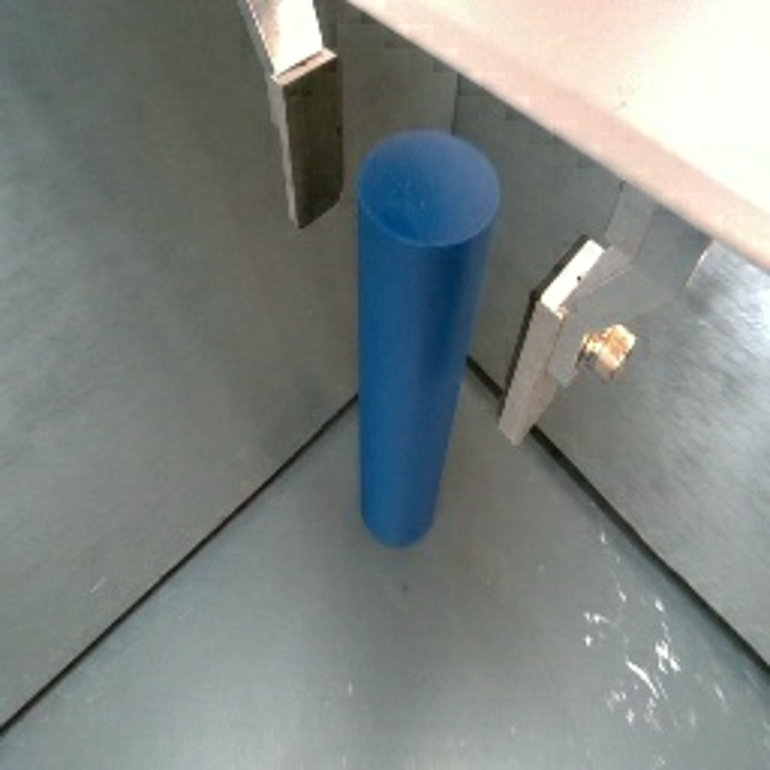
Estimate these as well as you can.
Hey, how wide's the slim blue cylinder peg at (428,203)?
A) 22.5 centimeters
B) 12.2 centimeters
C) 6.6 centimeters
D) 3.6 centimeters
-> D
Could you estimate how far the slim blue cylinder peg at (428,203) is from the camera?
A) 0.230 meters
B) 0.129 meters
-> B
